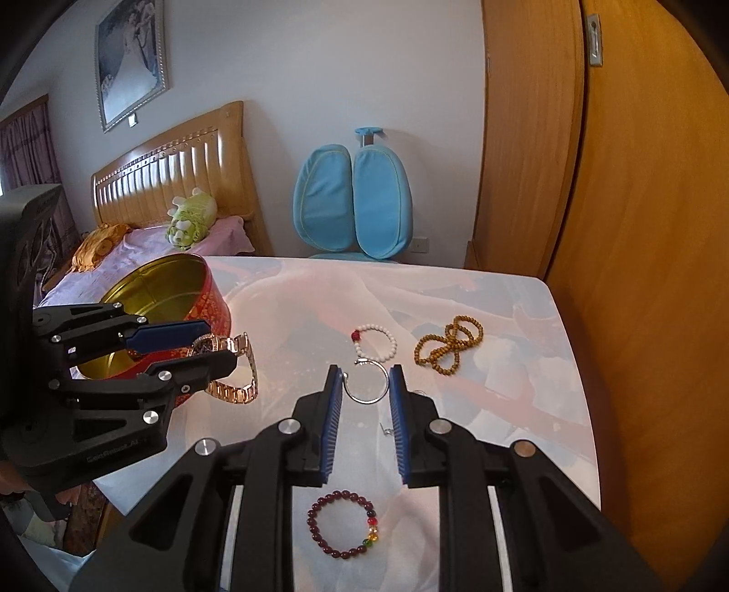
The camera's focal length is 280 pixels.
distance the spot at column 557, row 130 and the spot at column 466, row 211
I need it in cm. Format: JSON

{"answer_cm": 83.7}

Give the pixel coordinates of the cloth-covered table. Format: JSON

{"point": [524, 364]}

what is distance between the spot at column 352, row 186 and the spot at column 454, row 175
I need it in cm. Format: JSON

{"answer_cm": 48.1}

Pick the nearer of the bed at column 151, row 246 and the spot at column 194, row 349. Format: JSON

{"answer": "spot at column 194, row 349"}

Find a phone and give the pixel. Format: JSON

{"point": null}

